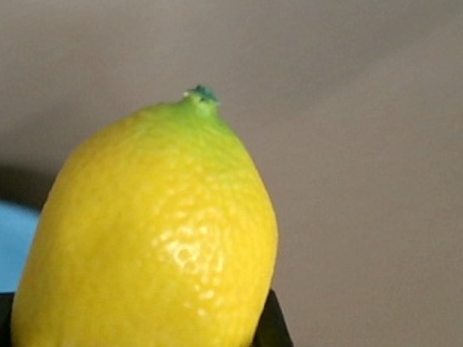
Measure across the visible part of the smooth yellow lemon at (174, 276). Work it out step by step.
Physical span ~ 5.5 cm
Opposite edges: (37, 231), (262, 306)
Span in pixels = sqrt((262 - 37)**2 + (306 - 231)**2) = 237 px
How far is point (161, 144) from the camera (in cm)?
13.1
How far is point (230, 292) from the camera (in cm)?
12.3
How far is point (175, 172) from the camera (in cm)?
12.6
